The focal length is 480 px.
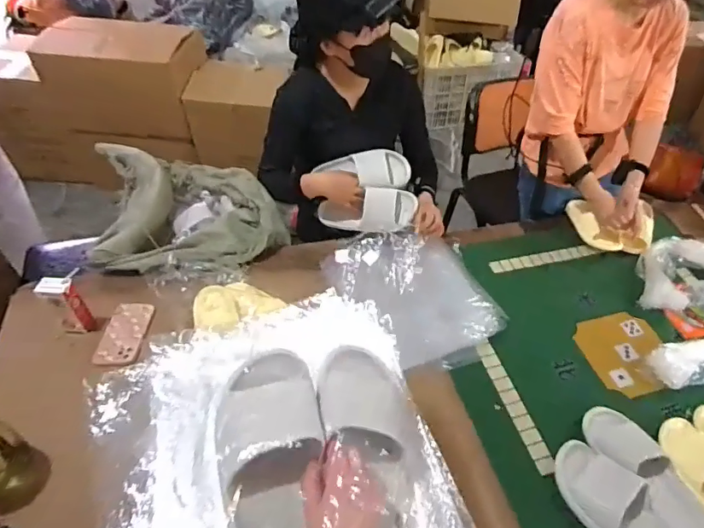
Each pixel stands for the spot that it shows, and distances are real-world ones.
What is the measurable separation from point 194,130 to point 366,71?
137.5cm

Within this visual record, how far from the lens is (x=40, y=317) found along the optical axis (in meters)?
1.124

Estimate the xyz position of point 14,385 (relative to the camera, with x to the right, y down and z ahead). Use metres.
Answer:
(-0.658, 0.245, 1.062)

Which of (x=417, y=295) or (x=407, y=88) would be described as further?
(x=407, y=88)

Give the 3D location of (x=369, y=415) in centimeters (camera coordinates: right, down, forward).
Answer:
(2.7, 19.5, 61.3)

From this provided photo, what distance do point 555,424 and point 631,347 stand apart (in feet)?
1.084

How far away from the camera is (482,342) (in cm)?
108.0

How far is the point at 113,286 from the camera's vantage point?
1315mm

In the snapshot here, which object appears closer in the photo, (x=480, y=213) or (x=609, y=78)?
(x=609, y=78)

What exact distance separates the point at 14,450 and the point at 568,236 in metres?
1.382

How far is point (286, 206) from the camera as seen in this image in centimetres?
151.7

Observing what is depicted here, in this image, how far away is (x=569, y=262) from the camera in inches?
52.26

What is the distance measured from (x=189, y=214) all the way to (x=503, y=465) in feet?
3.394

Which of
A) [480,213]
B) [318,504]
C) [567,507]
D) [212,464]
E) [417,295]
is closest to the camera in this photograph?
[318,504]

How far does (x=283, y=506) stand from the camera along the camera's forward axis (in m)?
0.540

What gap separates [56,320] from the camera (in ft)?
3.700

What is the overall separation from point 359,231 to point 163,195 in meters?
0.558

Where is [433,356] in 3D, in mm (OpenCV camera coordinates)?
(193, 210, 1071)

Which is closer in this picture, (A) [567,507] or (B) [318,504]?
(B) [318,504]

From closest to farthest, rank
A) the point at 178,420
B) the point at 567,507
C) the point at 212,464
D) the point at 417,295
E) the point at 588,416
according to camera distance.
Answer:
1. the point at 212,464
2. the point at 178,420
3. the point at 567,507
4. the point at 588,416
5. the point at 417,295

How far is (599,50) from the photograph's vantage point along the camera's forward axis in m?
1.184

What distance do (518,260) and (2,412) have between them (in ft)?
4.054

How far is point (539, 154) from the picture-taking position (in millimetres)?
1426
